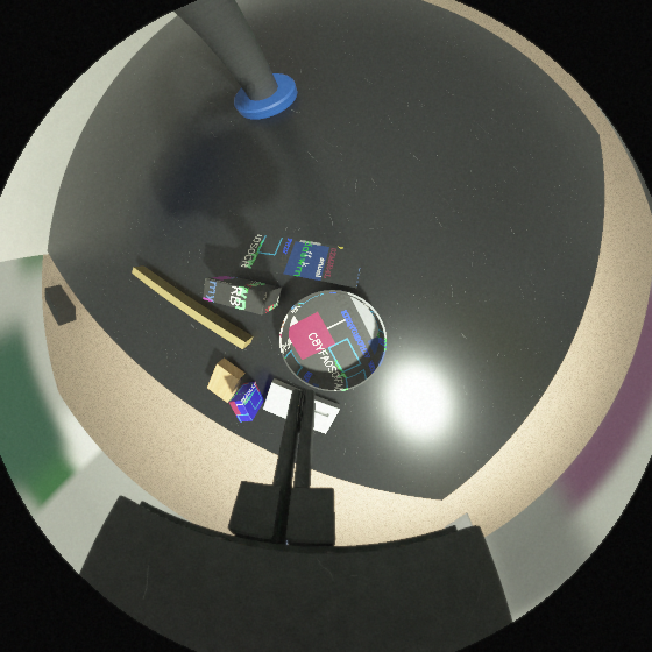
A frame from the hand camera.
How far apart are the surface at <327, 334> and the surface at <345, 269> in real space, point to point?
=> Roughly 8 cm
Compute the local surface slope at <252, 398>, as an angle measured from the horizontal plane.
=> Roughly 90°
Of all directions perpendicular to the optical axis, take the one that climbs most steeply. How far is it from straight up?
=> Roughly 74°
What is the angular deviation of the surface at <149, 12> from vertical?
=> Roughly 0°
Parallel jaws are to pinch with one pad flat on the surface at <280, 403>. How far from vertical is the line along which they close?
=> Roughly 0°
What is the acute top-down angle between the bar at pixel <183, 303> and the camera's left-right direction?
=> Roughly 28°
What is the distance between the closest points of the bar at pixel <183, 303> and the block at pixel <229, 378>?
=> Roughly 4 cm
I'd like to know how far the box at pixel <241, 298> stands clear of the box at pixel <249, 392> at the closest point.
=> Roughly 11 cm
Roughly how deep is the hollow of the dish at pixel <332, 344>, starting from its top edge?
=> Roughly 2 cm
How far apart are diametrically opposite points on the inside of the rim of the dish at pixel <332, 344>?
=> Roughly 12 cm
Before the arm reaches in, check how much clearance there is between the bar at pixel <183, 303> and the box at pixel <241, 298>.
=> Roughly 3 cm
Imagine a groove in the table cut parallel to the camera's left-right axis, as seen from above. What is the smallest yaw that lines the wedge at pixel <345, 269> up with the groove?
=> Roughly 11°
